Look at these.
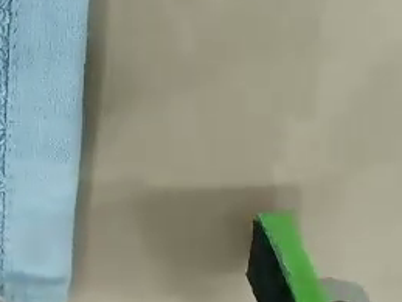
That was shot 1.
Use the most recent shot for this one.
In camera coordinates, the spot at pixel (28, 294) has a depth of 0.15 metres.
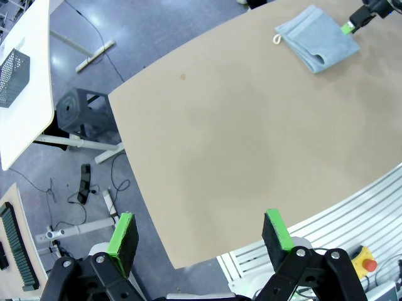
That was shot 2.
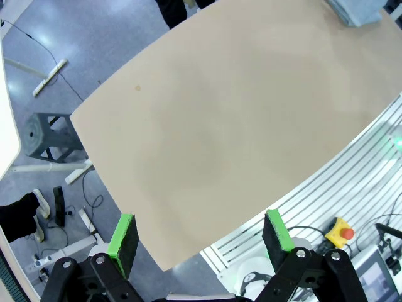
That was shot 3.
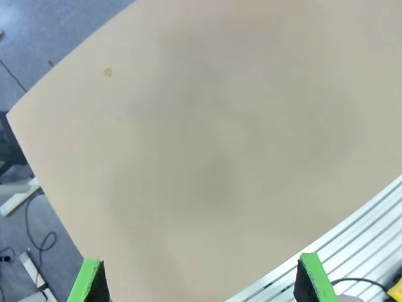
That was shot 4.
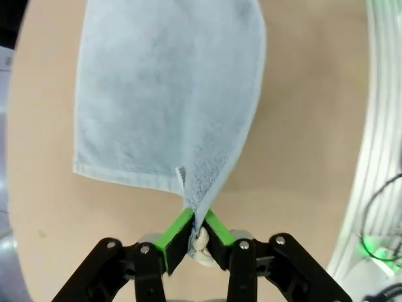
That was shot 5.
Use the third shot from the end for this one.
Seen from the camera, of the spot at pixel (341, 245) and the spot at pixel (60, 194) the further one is the spot at pixel (60, 194).
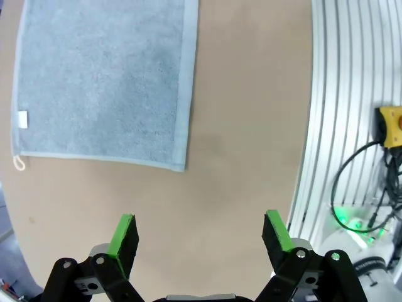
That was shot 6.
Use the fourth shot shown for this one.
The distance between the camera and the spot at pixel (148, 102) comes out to 0.65 metres.
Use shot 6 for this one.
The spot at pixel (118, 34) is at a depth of 0.27 metres.
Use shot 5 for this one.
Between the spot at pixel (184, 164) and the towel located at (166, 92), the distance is 0.10 metres.
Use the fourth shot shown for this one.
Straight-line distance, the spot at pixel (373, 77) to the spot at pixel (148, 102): 0.43 metres.
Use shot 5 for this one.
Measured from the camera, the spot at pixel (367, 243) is 0.41 metres away.
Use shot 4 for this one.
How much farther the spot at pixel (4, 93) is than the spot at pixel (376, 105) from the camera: 1.18 metres.
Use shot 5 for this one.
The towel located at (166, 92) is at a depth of 0.30 metres.
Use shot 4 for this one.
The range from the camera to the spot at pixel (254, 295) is 0.71 metres.
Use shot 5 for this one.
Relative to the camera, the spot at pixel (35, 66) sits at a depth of 0.32 metres.
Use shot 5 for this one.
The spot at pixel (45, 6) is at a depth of 0.30 metres.
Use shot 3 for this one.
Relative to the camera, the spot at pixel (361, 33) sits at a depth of 0.54 metres.
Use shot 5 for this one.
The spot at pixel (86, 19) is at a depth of 0.30 metres.
